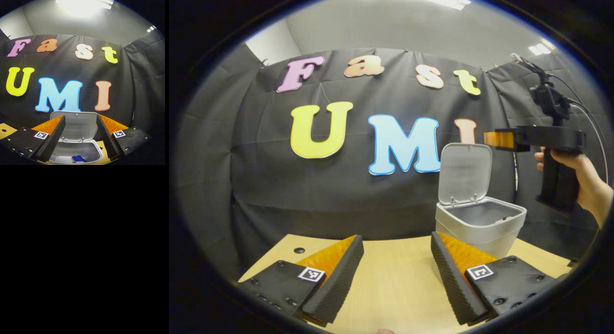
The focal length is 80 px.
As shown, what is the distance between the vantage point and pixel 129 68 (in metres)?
0.69

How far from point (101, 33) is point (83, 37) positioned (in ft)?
0.94

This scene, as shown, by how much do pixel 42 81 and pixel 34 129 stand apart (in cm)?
49.5

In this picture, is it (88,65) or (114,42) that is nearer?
(88,65)

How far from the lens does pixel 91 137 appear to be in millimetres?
243

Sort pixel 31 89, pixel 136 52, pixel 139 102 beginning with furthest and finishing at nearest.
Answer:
1. pixel 136 52
2. pixel 139 102
3. pixel 31 89

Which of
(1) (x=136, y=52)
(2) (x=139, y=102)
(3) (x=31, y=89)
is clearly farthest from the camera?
(1) (x=136, y=52)

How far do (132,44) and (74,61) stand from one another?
837mm

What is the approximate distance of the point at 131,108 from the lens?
571mm

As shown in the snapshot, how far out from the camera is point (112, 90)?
2.007 feet

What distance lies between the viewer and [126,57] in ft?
2.38

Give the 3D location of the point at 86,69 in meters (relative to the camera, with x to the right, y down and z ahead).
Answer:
(0.034, -0.128, 0.605)

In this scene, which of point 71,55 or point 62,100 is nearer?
point 62,100

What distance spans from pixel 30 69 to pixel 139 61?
108.6cm

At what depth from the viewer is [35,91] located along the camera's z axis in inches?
18.41

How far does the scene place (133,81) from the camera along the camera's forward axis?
0.64 m

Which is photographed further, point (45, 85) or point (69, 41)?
point (69, 41)

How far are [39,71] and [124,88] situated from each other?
0.79 m

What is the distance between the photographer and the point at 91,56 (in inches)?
25.68

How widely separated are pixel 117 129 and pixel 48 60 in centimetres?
65.5

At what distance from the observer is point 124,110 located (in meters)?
0.56

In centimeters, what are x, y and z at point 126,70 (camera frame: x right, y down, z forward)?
(47.5, -15.6, 67.5)

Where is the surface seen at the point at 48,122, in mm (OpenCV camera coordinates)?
(-61, 82, 102)
